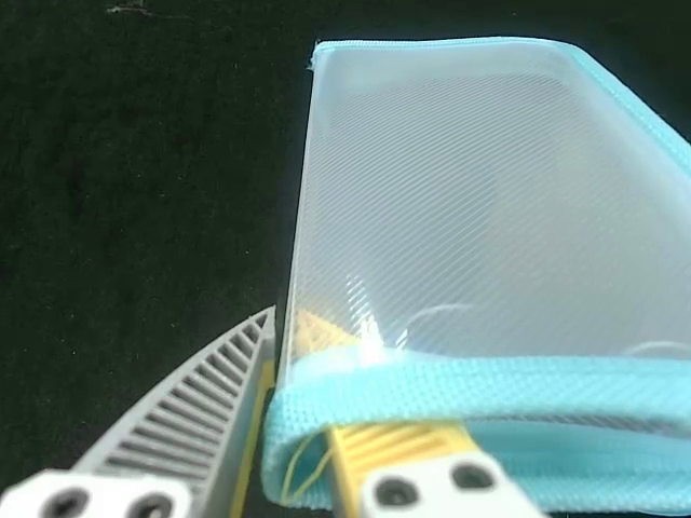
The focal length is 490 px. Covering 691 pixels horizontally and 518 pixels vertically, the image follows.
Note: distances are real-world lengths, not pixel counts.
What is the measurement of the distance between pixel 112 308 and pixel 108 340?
0.014 m

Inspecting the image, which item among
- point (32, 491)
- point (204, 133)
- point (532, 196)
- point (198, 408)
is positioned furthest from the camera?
point (204, 133)

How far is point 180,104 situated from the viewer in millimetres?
247

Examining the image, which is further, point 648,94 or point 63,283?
point 648,94

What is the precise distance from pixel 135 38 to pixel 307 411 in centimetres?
23.7

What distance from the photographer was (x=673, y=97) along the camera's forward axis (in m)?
0.274

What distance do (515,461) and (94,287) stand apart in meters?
0.189

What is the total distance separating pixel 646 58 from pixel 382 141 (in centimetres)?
17.9

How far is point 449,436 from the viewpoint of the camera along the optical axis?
0.280ft

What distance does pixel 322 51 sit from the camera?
0.261 m

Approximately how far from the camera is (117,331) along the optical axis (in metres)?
0.215

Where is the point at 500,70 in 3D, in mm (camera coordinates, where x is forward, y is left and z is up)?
(239, -81, 88)

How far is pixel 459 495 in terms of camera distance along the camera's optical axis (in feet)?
0.230

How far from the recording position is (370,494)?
2.79 inches

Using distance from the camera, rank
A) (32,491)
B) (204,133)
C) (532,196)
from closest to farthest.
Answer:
(32,491) → (532,196) → (204,133)

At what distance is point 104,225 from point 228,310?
7.0 cm

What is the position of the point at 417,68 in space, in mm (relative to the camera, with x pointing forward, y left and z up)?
(242, -41, 91)

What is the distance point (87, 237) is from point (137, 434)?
16.5cm

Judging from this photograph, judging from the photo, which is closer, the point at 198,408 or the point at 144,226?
the point at 198,408

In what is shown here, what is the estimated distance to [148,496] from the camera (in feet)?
0.235

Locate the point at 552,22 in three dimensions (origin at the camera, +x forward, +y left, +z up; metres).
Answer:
(0.281, -0.125, 0.132)

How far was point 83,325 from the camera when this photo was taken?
0.215m
